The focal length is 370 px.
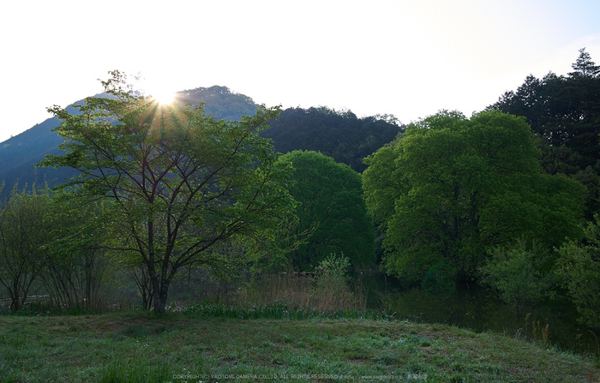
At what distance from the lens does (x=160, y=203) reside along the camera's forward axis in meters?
9.57

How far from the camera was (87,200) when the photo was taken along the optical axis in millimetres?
10484

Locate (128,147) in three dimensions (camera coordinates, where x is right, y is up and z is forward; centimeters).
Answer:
(-445, 113, 958)

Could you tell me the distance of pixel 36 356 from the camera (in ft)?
18.0

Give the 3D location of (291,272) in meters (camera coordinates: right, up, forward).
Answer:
(-0.35, -3.14, 14.27)

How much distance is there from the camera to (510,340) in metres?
8.54

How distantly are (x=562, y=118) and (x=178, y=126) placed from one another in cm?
3818

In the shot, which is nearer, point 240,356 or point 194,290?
point 240,356

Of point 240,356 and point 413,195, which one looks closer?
point 240,356

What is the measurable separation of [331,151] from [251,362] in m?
48.9

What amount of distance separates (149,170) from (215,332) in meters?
4.86

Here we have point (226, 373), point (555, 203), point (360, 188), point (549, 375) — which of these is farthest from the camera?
point (360, 188)

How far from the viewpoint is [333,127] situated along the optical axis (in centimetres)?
5884

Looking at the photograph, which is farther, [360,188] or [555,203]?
[360,188]

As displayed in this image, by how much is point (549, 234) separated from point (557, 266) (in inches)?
237

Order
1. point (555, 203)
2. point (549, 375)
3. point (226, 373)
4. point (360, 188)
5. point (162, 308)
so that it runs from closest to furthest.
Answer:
point (226, 373) → point (549, 375) → point (162, 308) → point (555, 203) → point (360, 188)

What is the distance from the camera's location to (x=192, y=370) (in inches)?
184

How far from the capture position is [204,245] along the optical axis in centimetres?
1196

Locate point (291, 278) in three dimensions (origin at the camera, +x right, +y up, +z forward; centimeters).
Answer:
(-32, -337, 1441)

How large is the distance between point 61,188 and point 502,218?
21.3m

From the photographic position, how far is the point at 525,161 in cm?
2303

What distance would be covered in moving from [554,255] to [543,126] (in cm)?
2042

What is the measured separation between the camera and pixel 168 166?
34.4 ft
